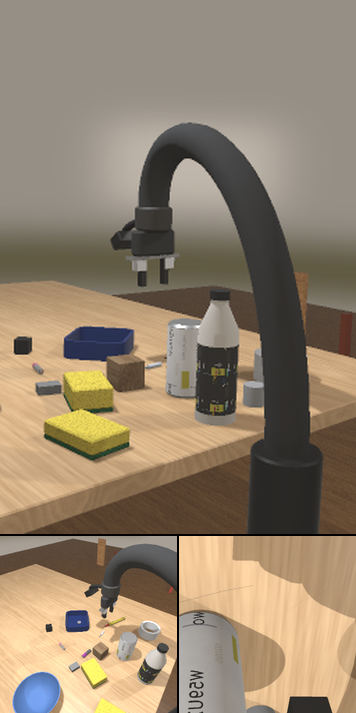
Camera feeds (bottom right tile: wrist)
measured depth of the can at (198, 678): 8.6 inches.
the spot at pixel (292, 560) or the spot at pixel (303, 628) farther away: The spot at pixel (303, 628).
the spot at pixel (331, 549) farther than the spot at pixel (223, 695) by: 1.8 inches.
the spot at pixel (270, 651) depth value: 12.4 inches.
